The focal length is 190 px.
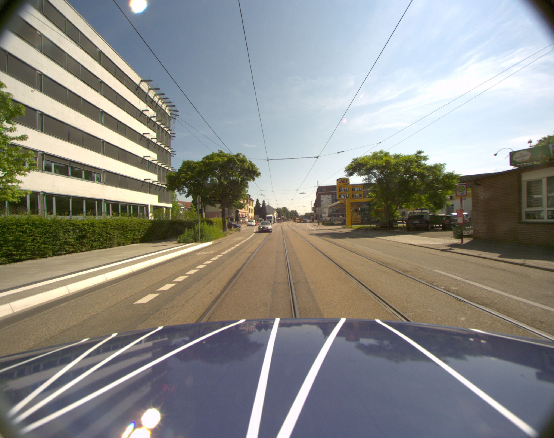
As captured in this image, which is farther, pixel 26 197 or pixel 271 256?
pixel 26 197

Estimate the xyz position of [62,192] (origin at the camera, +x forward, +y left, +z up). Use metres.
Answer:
(16.24, 17.98, 2.42)

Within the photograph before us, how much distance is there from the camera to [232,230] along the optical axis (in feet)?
92.6

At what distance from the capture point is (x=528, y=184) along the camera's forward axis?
8721 millimetres

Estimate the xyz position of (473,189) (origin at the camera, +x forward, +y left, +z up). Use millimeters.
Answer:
(10954, -10992, 1787)

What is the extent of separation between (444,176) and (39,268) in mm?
30098

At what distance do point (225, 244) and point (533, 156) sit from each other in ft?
55.5

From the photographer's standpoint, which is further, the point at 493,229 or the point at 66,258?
the point at 493,229

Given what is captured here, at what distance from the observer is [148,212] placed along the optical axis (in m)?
24.5

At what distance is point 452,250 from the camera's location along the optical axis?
9.24m

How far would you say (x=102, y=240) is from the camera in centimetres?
1108

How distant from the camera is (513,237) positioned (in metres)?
9.12

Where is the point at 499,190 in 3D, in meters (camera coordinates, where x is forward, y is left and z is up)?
(9.65, -10.97, 1.50)

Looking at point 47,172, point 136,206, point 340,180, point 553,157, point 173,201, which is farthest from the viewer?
point 173,201

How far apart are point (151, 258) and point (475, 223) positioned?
17.1 m

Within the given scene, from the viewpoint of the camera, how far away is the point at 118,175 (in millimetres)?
21882

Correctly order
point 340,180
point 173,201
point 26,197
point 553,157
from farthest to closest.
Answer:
1. point 173,201
2. point 340,180
3. point 26,197
4. point 553,157

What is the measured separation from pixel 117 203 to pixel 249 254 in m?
20.8

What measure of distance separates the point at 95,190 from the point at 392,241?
26.7 metres

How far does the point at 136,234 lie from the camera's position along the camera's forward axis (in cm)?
1379

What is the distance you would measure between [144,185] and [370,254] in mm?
28689

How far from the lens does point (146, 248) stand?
12.7 meters

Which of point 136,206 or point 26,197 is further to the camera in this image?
point 136,206
